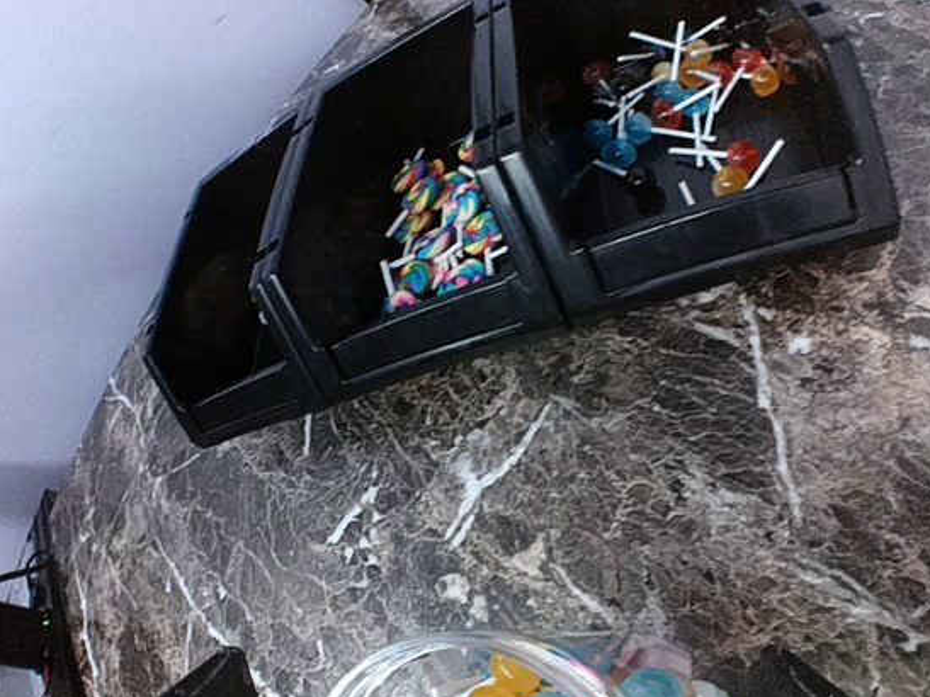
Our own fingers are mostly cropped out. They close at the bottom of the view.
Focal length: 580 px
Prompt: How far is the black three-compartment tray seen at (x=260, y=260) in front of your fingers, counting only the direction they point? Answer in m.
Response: Approx. 0.185 meters

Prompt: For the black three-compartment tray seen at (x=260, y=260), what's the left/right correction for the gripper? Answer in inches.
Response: Left: 4.3 inches

